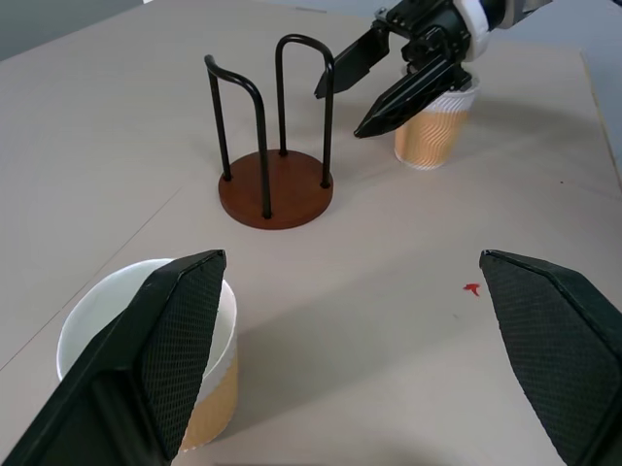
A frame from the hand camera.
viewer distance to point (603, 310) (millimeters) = 67
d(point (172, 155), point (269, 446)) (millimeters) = 295
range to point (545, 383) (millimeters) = 76
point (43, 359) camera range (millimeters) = 248
